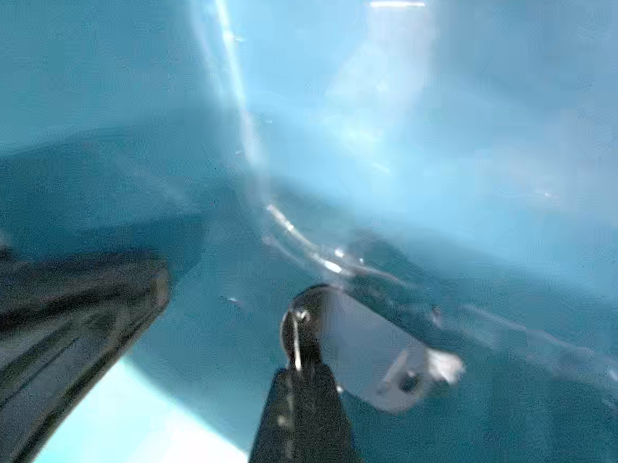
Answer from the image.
1. how far away is the surface at column 613, row 399 from the surface at column 271, row 439
(Unit: inches) Leave out the unit.
3.6
2. Distance of the surface at column 456, row 97 from the lens in inches? Leave out the unit.
3.1
3. Quick one: depth of the surface at column 260, row 431 in inches? Leave out the unit.
3.0
